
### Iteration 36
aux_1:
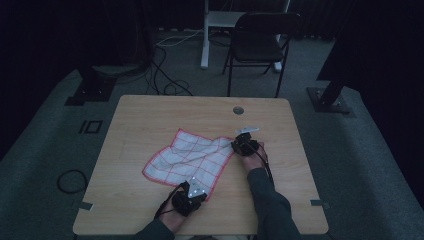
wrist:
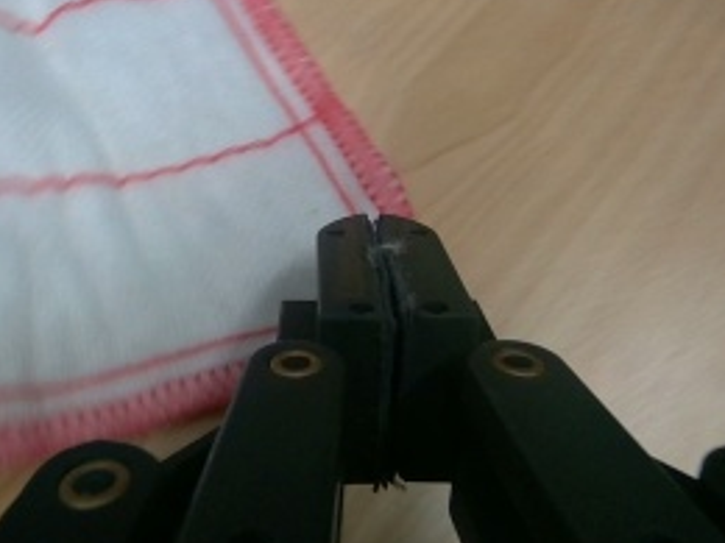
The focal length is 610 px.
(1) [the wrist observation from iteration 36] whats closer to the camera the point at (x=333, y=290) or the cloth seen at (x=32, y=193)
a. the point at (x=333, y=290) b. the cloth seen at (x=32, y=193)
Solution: a

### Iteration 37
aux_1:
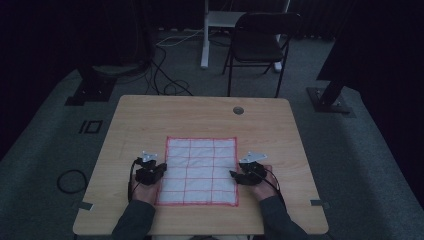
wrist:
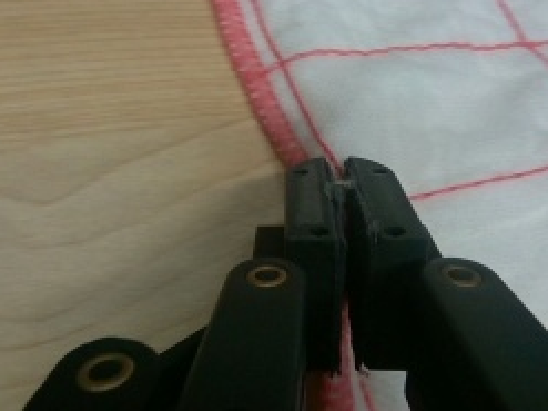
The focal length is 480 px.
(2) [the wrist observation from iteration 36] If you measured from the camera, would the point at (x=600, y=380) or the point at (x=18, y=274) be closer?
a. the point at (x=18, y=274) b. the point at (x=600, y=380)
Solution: a
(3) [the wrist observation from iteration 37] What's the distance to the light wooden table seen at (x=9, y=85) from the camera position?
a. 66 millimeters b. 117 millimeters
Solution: b
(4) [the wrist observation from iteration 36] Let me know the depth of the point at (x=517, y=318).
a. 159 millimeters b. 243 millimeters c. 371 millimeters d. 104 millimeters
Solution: a
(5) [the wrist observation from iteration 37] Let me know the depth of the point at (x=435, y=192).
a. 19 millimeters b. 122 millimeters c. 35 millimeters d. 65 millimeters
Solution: b
